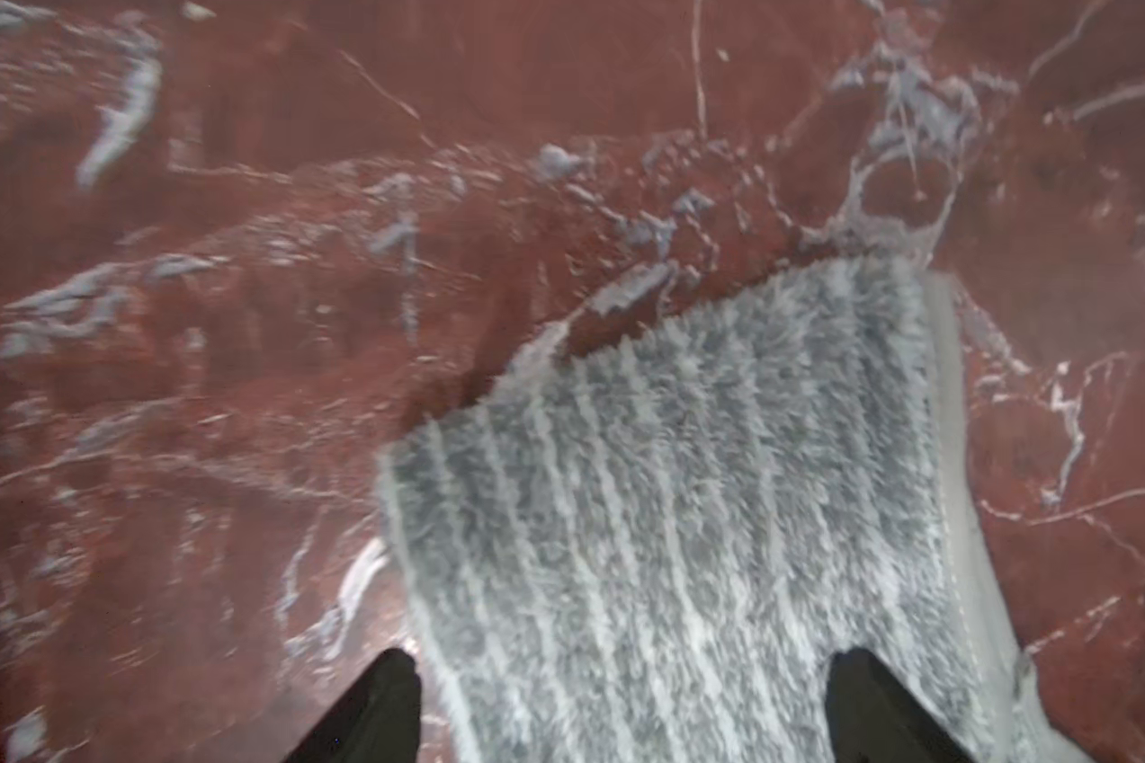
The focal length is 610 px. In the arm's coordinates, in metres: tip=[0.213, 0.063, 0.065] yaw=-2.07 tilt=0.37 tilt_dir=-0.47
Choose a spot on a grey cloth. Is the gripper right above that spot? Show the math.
Grey cloth: pixel (672, 530)
Going straight down, the gripper lands at: (628, 557)
Gap right in the picture ~ 0.010 m
Gap up in the picture ~ 0.005 m
Picture right, in the arm's axes = (cos(yaw), sin(yaw)) = (cos(-2.07), sin(-2.07)) = (-0.479, -0.878)
Picture up, in the arm's axes = (-sin(yaw), cos(yaw)) = (0.878, -0.479)
Move = gap right * picture right + gap up * picture up = 0.010 * (-0.479, -0.878) + 0.005 * (0.878, -0.479) = (0.000, -0.011) m
Goal = tip + move = (0.213, 0.063) + (0.000, -0.011) = (0.213, 0.052) m
Length of the move = sqrt(0.000**2 + (-0.011)**2) = 0.011 m
Lined up (within 0.02 m)? 0.011 < 0.02, so yes
